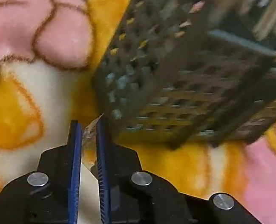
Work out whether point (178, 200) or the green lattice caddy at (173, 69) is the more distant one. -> the green lattice caddy at (173, 69)
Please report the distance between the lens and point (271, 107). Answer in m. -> 0.205m
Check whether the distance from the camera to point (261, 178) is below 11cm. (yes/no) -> no
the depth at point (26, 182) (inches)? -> 3.0in
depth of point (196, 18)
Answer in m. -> 0.105m
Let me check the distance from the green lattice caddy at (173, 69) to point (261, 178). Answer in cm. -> 19.2cm
